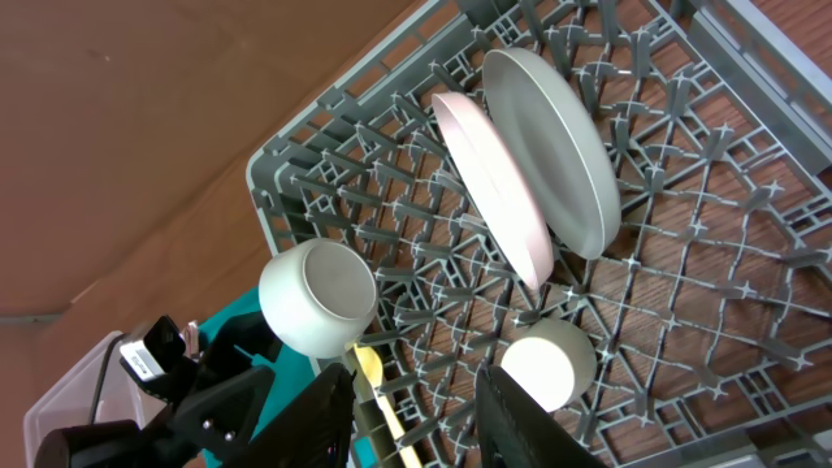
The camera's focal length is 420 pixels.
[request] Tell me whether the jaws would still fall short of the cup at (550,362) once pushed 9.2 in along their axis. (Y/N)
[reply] N.
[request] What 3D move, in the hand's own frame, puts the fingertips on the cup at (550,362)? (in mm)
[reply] Right: 105 mm, down: 153 mm, forward: 181 mm.
